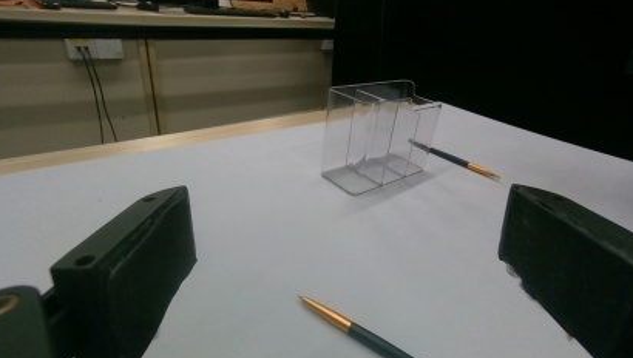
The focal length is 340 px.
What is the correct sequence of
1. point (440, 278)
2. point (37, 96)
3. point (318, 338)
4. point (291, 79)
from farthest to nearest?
point (291, 79)
point (37, 96)
point (440, 278)
point (318, 338)

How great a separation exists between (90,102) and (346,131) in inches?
51.53

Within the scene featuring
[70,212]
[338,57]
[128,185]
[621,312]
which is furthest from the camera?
[338,57]

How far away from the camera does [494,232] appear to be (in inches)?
12.58

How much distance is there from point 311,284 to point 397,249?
0.285 feet

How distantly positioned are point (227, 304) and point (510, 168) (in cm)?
40.5

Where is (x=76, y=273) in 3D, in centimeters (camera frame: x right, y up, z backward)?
(-3.8, -1.5, -5.3)

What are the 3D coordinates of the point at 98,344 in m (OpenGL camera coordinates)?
(-0.038, -0.029, -0.057)

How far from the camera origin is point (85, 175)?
34.6 cm

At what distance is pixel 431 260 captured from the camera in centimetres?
27.7

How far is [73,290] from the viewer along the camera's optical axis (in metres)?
0.054

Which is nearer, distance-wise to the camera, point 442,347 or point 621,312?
point 621,312

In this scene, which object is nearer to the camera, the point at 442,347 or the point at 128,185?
the point at 442,347

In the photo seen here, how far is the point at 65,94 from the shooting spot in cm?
119.7

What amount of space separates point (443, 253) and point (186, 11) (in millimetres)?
1644

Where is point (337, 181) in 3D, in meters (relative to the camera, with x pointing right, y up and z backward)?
(0.023, -0.002, -0.368)

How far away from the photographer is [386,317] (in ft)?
0.733

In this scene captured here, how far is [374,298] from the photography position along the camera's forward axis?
236 millimetres

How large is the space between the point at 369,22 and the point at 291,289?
1.468 m

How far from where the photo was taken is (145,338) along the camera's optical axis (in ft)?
0.213

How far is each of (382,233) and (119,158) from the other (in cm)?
30.6

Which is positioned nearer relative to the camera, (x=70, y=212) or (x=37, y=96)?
(x=70, y=212)

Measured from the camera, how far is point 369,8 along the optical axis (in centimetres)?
143.4
